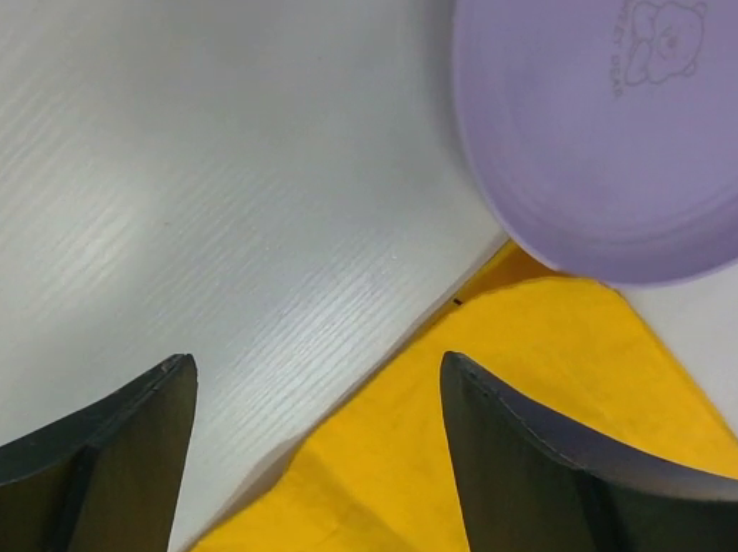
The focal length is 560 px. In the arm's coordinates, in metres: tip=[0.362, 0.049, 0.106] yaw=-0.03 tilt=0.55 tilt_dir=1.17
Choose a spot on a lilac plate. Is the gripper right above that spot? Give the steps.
Lilac plate: pixel (608, 72)
Going straight down, the gripper lands at: (271, 267)
Error right in the image: about 0.142 m
Error up in the image: about 0.075 m
Image right, in the arm's axes = (cos(yaw), sin(yaw)) = (cos(-0.03), sin(-0.03)) = (1.000, -0.030)
Image up, in the arm's axes = (-sin(yaw), cos(yaw)) = (0.030, 1.000)
Move = error right * image right + error up * image up = 0.142 * (1.000, -0.030) + 0.075 * (0.030, 1.000) = (0.144, 0.071) m
New position = tip + move = (0.362, 0.049) + (0.144, 0.071) = (0.506, 0.120) m
Distance to move = sqrt(0.144^2 + 0.071^2) = 0.161 m
Lined up (within 0.02 m)? 0.161 >= 0.02, so no
